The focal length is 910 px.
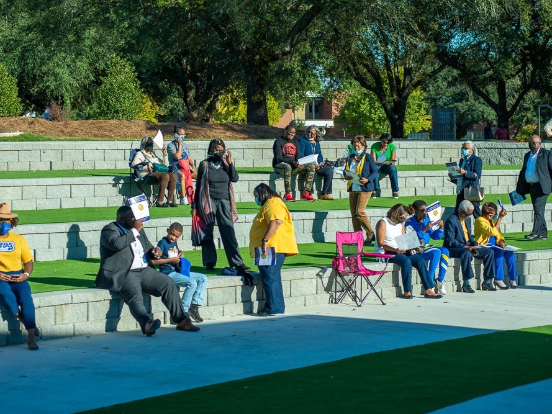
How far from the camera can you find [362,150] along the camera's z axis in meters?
15.7

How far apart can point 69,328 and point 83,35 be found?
22.9 m

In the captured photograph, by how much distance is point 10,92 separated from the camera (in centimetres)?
3104

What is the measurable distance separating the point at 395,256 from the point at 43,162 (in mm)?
10144

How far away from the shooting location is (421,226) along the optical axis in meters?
14.2

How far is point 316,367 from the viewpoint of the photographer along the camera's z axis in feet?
28.7

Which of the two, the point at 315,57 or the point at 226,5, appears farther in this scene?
the point at 315,57

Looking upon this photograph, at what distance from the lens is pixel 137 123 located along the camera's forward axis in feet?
85.3

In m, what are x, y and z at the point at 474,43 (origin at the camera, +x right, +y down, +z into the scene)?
(7.47, -6.17, 34.16)

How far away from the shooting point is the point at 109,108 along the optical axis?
32935 millimetres

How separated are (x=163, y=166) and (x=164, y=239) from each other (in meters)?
6.33

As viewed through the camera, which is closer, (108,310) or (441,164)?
(108,310)

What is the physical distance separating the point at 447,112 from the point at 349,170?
681 inches

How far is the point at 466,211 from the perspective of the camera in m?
14.3

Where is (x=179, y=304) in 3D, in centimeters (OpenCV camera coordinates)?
(-112, 114, 1059)

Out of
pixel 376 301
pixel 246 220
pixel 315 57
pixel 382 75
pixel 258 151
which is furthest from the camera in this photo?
pixel 382 75

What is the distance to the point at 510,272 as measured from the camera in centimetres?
1441

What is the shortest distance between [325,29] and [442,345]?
19.1 m

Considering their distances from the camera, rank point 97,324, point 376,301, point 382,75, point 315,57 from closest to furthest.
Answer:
point 97,324 < point 376,301 < point 315,57 < point 382,75

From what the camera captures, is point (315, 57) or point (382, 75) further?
point (382, 75)

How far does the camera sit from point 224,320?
11344 millimetres

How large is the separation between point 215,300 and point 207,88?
1199 inches

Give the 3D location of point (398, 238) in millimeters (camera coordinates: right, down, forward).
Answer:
(1793, 455, 13313)
